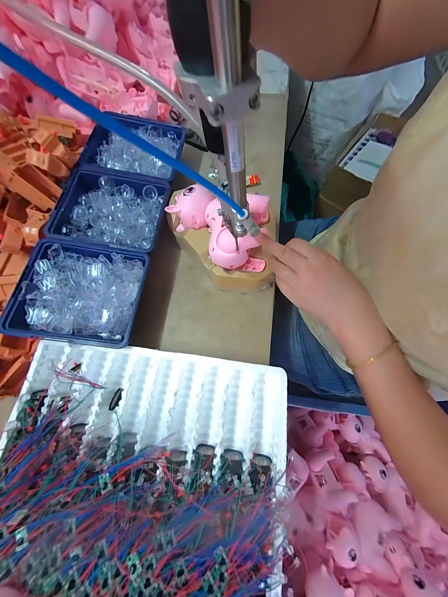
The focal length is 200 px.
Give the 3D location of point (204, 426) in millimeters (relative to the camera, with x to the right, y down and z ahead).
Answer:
(-26, 171, 265)

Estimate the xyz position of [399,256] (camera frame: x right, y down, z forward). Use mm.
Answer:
(163, -39, 183)

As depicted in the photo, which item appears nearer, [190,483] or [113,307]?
[190,483]

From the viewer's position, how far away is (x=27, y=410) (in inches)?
9.78

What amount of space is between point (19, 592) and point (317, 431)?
0.599 meters

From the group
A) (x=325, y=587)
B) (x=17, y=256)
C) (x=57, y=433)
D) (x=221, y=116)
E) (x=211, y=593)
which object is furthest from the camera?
(x=325, y=587)

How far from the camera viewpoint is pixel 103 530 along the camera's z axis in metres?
0.196

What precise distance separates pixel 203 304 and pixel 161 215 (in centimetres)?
16.9

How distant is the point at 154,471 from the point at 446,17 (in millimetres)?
530

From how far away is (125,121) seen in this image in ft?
1.244

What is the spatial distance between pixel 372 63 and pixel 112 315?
1.406 feet

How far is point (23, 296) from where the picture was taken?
26.6 cm

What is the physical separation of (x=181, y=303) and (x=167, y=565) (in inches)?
11.20

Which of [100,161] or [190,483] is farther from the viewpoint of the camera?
[100,161]

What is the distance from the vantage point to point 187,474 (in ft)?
0.757

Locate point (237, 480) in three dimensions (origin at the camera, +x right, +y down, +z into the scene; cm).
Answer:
(1.5, 20.6, 22.3)

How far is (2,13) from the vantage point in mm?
354

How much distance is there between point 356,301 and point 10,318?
16.74 inches

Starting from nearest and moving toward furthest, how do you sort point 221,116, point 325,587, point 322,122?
point 221,116, point 325,587, point 322,122

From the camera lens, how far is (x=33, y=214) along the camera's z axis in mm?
315

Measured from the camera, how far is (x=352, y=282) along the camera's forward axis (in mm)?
218

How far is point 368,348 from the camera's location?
21.7 centimetres

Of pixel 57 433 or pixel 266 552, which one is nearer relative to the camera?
pixel 266 552
